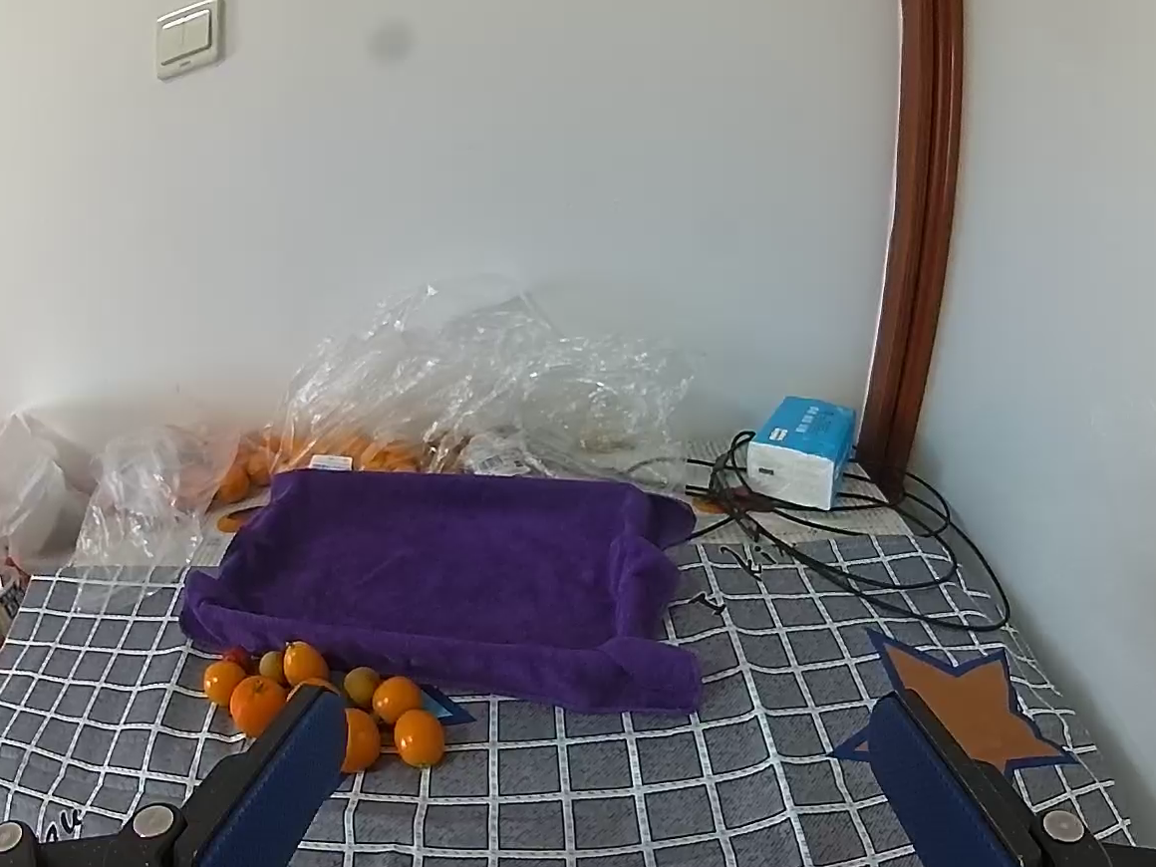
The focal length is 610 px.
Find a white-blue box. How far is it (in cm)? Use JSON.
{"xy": [797, 454], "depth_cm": 56.3}
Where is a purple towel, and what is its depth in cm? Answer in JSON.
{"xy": [532, 590], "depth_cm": 47.2}
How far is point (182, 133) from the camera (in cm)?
45.0
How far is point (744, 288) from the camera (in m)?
0.635
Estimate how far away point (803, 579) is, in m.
0.497
